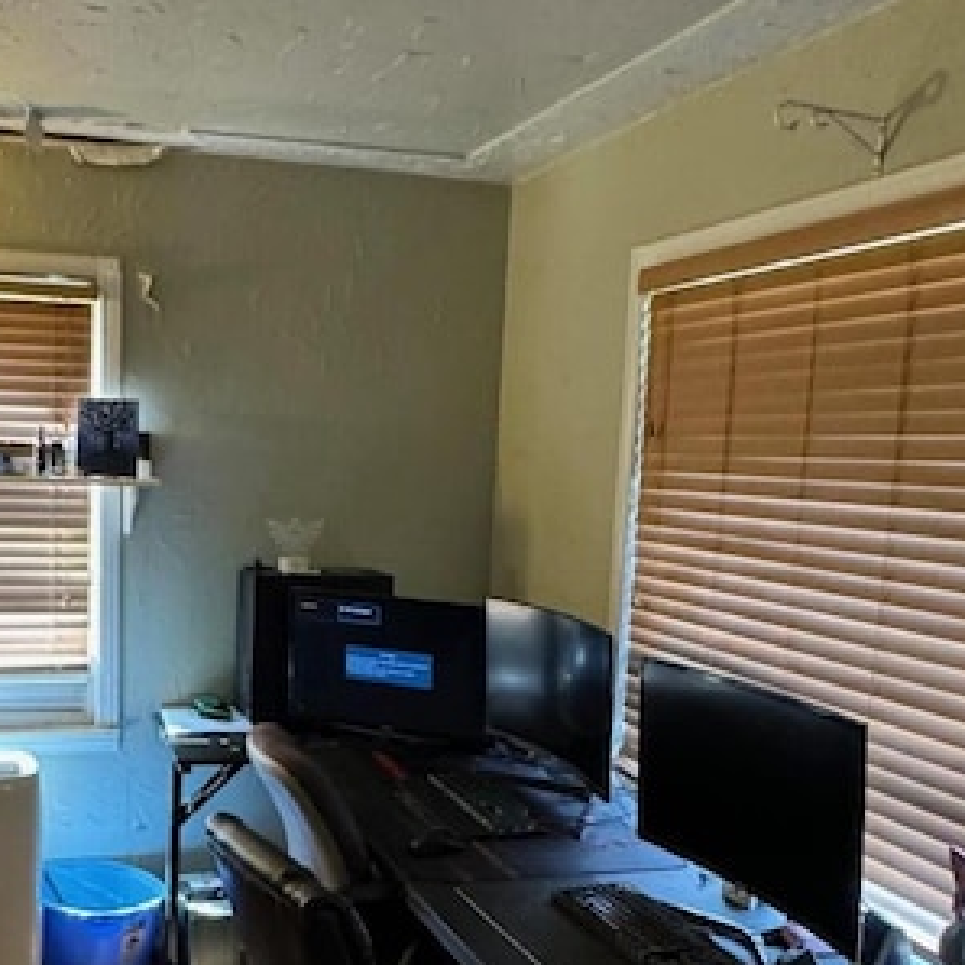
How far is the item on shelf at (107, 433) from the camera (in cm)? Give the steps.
Edge pixels: (107, 397), (107, 481)
Real size ≈ 24.6 cm
Size in the image = 481 - 397 = 84 px
Focal length ≈ 1200 px
Distance = focal length * real size / size in the image = 1200 * 24.6 / 84 = 351.4 cm
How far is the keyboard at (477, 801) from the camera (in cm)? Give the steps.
Edge pixels: (434, 795), (544, 824)
Real size ≈ 27.6 cm
Size in the image = sqrt((544 - 434)^2 + (824 - 795)^2) = 114 px
Distance = focal length * real size / size in the image = 1200 * 27.6 / 114 = 290.5 cm
